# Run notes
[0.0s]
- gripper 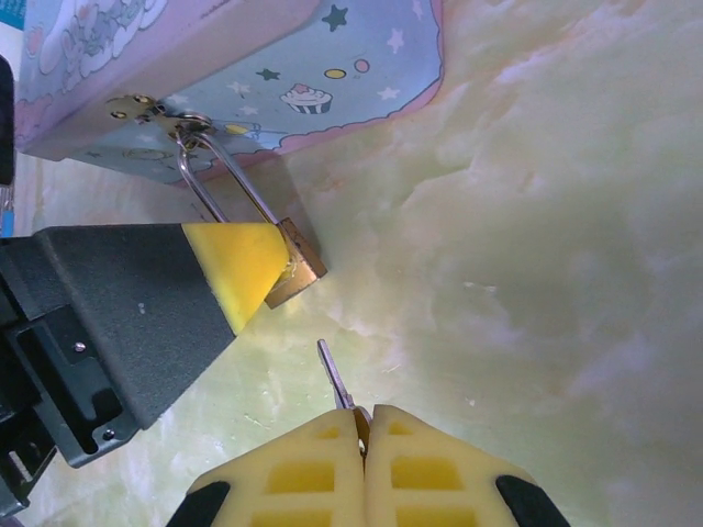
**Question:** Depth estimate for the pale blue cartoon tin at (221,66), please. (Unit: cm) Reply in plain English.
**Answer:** The estimated depth of the pale blue cartoon tin at (221,66) from the camera is 12.0 cm.

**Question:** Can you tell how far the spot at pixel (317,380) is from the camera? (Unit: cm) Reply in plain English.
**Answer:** The camera sees the spot at pixel (317,380) at a depth of 16.4 cm.

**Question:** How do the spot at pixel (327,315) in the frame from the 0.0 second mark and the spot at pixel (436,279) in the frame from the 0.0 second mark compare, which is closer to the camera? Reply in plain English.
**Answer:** Of the spot at pixel (327,315) in the frame from the 0.0 second mark and the spot at pixel (436,279) in the frame from the 0.0 second mark, nearest the camera position is the spot at pixel (436,279) in the frame from the 0.0 second mark.

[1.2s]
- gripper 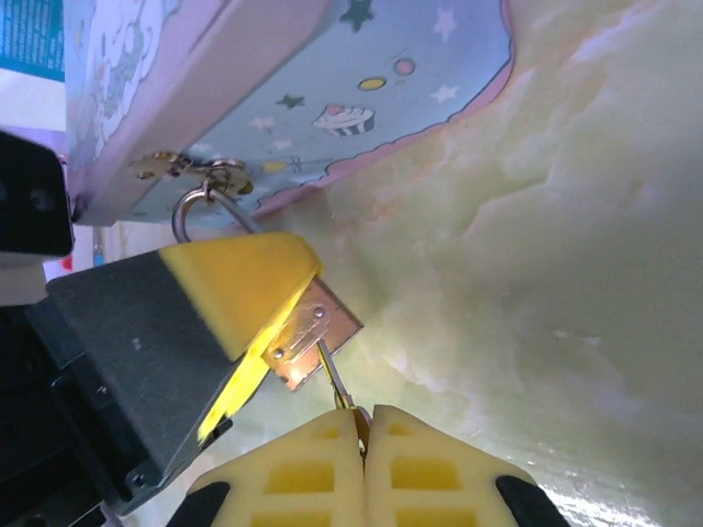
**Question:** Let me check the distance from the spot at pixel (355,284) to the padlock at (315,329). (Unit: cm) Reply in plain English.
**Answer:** The straight-line distance between the spot at pixel (355,284) and the padlock at (315,329) is 3.3 cm.

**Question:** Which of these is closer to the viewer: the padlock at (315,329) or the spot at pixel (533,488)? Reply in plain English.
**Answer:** Out of the padlock at (315,329) and the spot at pixel (533,488), closest to the camera is the spot at pixel (533,488).

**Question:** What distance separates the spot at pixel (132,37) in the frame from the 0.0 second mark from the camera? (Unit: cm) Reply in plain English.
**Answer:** The camera sees the spot at pixel (132,37) in the frame from the 0.0 second mark at a depth of 12.3 cm.

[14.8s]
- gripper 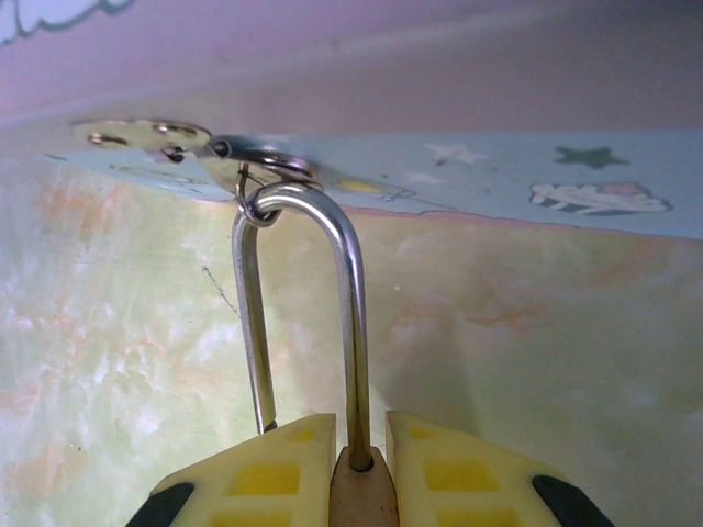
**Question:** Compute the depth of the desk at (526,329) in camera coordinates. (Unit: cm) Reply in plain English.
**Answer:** The distance from the camera to the desk at (526,329) comes out to 8.7 cm.

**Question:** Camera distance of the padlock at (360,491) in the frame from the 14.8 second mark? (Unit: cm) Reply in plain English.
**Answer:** The camera is separated from the padlock at (360,491) in the frame from the 14.8 second mark by 7.5 cm.

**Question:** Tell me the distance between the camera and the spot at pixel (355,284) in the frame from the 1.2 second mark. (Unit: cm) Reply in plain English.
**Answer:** The depth of the spot at pixel (355,284) in the frame from the 1.2 second mark is 15.6 cm.

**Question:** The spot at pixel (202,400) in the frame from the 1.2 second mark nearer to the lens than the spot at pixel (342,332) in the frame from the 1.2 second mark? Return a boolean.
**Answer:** true

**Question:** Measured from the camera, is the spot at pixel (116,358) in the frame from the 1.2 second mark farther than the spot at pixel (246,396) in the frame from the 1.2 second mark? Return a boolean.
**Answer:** false

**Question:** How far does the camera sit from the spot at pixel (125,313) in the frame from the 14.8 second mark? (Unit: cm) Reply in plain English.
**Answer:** The spot at pixel (125,313) in the frame from the 14.8 second mark lies at roughly 17.0 cm from the camera.

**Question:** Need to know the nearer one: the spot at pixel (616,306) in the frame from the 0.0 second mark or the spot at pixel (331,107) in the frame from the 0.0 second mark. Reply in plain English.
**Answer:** When the spot at pixel (616,306) in the frame from the 0.0 second mark and the spot at pixel (331,107) in the frame from the 0.0 second mark are compared by distance to the camera, the closer is the spot at pixel (616,306) in the frame from the 0.0 second mark.

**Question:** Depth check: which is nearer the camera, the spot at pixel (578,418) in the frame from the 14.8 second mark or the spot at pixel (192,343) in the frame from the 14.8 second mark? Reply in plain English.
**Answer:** The spot at pixel (578,418) in the frame from the 14.8 second mark and the spot at pixel (192,343) in the frame from the 14.8 second mark differ in depth, and the closer of them is the spot at pixel (578,418) in the frame from the 14.8 second mark.

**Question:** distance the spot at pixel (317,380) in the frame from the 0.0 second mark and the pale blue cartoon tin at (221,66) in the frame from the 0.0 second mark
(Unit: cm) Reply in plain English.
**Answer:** Going straight from the spot at pixel (317,380) in the frame from the 0.0 second mark to the pale blue cartoon tin at (221,66) in the frame from the 0.0 second mark covers 11.2 cm.

